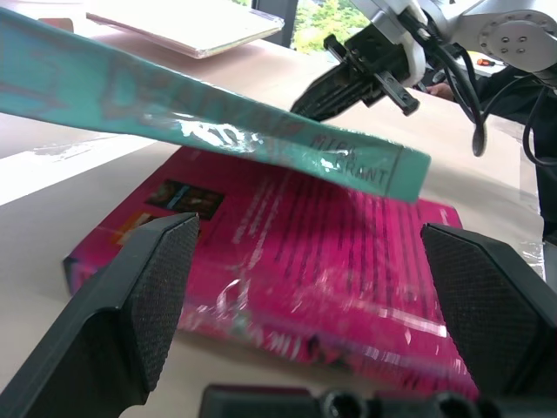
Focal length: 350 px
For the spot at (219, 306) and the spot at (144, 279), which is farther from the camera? The spot at (219, 306)
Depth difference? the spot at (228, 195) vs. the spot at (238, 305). 53 millimetres
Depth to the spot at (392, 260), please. 180 millimetres
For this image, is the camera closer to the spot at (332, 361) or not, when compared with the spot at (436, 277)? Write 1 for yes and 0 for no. 0
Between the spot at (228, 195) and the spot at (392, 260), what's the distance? 98 millimetres
